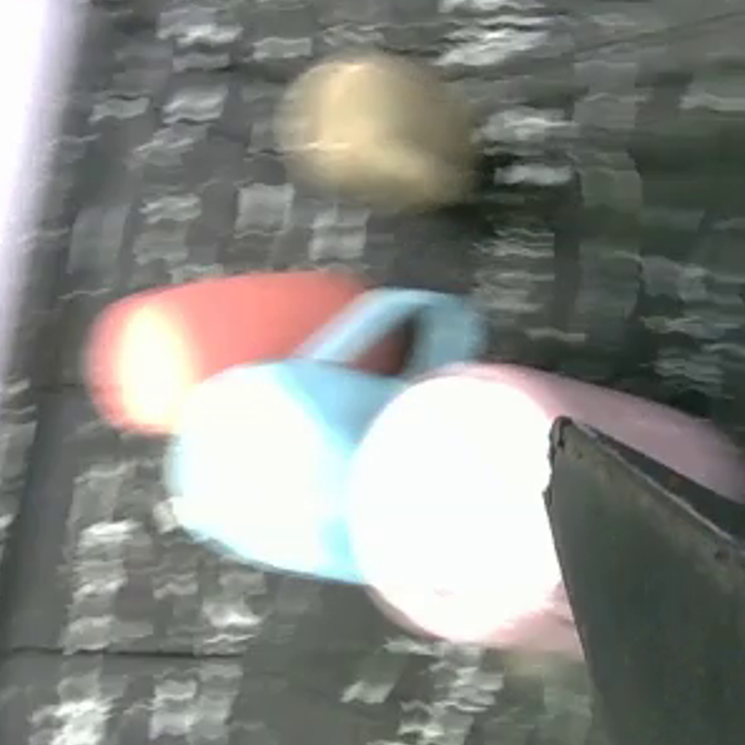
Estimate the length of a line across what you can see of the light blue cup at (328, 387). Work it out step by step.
True size ≈ 11.5 cm
Edges: (239, 558), (380, 289)
Size in pixels = √((380 − 239)² + (558 − 289)²) = 304 px
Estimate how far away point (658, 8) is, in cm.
40.3
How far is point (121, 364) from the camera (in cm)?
39.9
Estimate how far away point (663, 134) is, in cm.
38.9
